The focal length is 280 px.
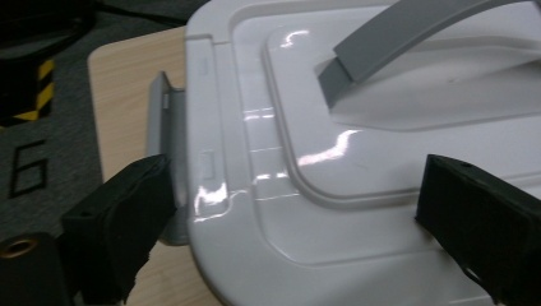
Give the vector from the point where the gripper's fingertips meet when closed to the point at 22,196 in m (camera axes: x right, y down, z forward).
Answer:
(-0.757, 0.128, 0.716)

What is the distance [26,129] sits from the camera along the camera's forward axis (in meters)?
0.963

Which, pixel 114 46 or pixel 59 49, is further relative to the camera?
pixel 59 49

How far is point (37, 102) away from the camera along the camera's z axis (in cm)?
103.1

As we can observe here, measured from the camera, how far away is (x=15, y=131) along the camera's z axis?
0.957 meters

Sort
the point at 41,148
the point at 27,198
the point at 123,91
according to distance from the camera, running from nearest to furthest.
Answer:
the point at 123,91, the point at 27,198, the point at 41,148

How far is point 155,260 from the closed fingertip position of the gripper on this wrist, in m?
0.151

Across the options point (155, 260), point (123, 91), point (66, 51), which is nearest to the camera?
point (155, 260)

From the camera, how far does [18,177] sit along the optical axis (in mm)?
862

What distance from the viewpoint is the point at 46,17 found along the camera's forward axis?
125.6cm

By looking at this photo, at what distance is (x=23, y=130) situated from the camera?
960mm

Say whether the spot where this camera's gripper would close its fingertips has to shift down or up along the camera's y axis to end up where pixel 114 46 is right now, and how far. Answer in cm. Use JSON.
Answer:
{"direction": "up", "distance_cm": 13.4}

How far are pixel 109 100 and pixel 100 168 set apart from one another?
71.3 centimetres

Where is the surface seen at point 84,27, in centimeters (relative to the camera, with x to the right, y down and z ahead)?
(-89.3, -60.6, 132.6)

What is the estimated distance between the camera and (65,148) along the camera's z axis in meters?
0.925

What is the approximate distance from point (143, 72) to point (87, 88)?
0.986 m

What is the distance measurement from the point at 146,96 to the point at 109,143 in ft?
0.205

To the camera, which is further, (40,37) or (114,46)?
(40,37)

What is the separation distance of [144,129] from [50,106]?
1.043 m

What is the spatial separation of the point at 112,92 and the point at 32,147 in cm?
89.7

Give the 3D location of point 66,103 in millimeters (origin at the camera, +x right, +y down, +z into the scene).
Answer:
(-767, -184, 1038)

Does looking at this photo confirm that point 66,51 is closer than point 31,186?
No

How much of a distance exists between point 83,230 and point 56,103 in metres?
1.256

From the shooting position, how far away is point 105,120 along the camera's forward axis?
27.3cm

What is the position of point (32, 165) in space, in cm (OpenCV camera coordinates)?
(-76.7, 4.1, 88.7)

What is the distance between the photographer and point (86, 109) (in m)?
1.025
